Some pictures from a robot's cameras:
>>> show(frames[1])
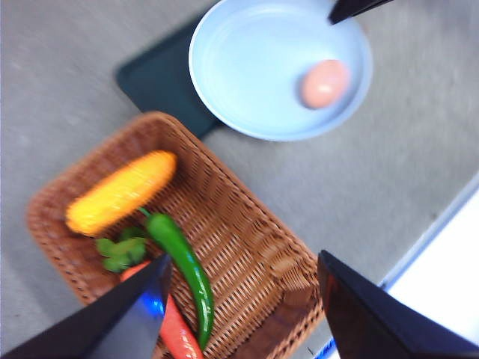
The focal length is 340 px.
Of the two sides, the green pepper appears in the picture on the left.
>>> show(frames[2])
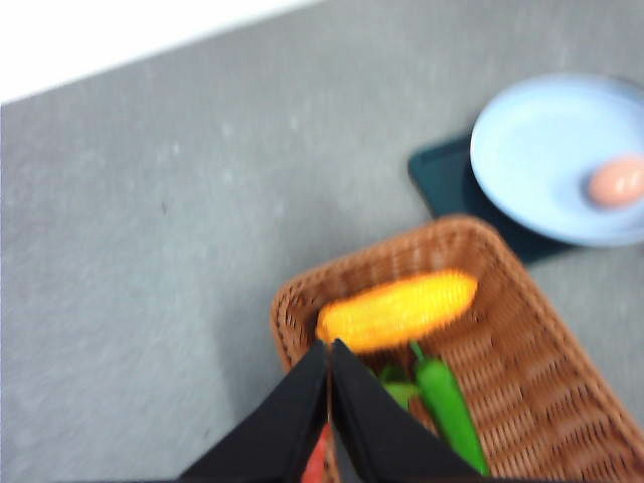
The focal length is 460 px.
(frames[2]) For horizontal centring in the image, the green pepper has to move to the left.
